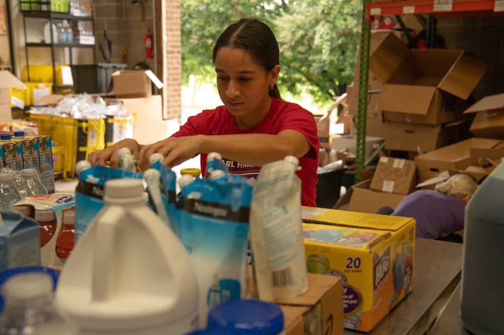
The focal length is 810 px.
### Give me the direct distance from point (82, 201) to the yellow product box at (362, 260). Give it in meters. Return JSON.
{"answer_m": 0.57}

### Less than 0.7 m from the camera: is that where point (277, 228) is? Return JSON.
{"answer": false}

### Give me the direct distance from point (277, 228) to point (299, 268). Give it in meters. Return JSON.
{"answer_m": 0.10}

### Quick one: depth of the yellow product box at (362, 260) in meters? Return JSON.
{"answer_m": 1.66}

